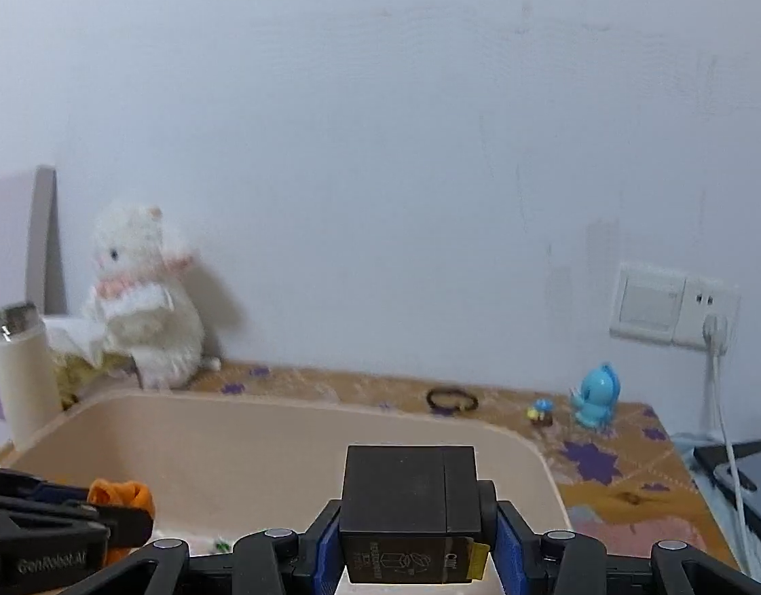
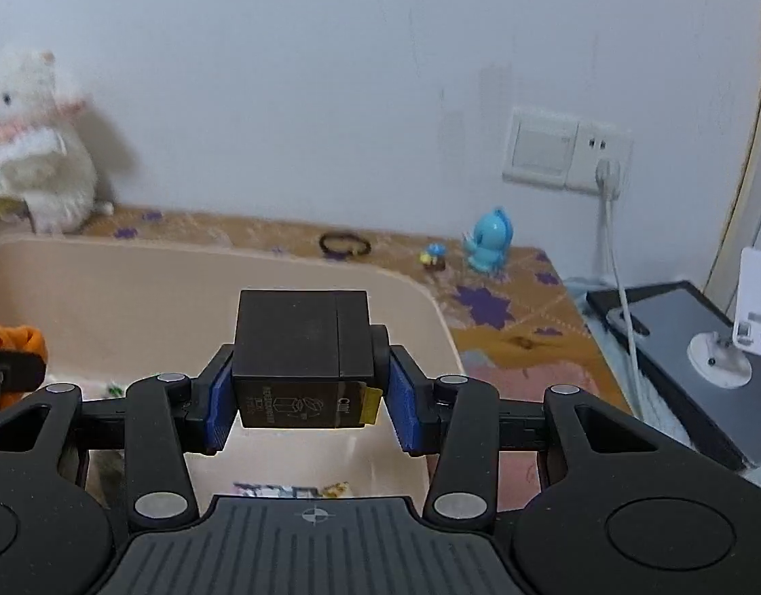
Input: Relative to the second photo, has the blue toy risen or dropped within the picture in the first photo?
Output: dropped
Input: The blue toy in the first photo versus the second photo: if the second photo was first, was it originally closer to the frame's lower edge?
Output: no
